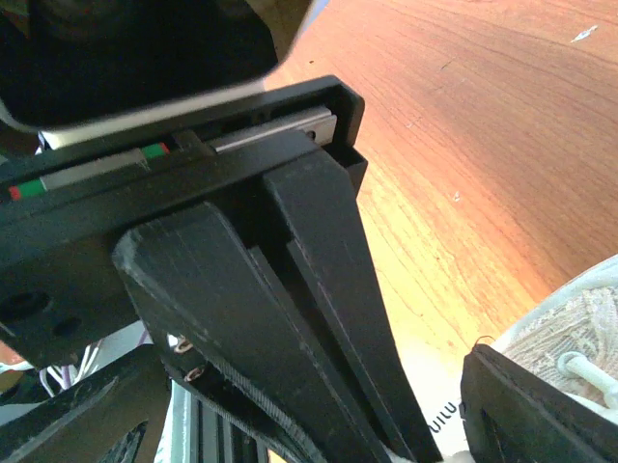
viewer distance to pixel column 359, row 121 = 11.2 centimeters
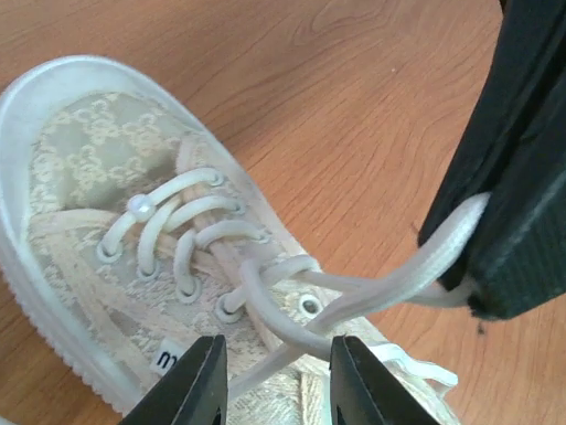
viewer distance to pixel column 193, row 406 = 6.9 centimeters
